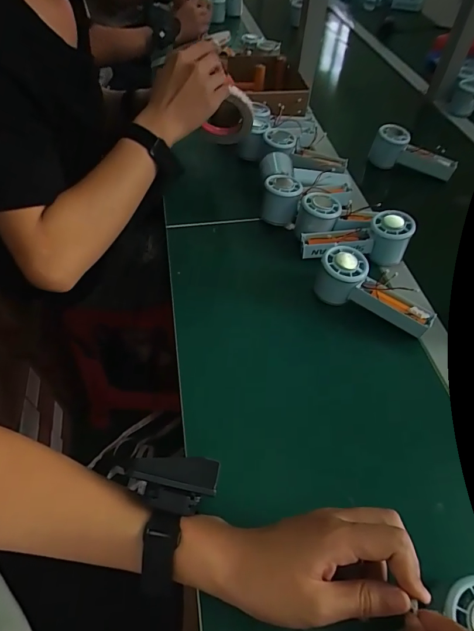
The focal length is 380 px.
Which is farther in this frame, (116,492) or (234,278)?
(234,278)

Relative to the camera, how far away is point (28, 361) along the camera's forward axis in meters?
0.892

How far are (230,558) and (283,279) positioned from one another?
1.152ft

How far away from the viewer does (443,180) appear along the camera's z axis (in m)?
0.707

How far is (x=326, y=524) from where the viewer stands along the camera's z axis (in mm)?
282

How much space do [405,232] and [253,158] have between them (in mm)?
327

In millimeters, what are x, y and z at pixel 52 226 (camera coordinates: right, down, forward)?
(-201, -97, 420)

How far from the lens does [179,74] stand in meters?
0.478

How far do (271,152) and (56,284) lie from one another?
410mm

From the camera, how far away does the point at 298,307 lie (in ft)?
1.745

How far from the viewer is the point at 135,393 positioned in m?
0.979

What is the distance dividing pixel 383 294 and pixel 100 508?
0.380 meters

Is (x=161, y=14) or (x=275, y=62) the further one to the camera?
(x=161, y=14)

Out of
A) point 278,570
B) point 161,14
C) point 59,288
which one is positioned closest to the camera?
point 278,570

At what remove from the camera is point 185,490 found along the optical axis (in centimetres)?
29.8

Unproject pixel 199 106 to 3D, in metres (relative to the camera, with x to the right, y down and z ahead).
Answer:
(-0.049, -0.269, 0.496)

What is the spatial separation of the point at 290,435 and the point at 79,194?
438 millimetres

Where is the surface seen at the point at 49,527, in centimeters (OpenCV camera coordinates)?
(-14.1, 16.0, 28.9)

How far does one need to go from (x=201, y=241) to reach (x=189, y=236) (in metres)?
0.019

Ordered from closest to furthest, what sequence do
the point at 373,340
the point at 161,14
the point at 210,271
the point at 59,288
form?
the point at 59,288 → the point at 373,340 → the point at 210,271 → the point at 161,14

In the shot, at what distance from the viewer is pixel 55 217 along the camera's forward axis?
0.419 meters

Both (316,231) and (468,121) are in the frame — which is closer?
(316,231)

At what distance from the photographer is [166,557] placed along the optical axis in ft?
1.663
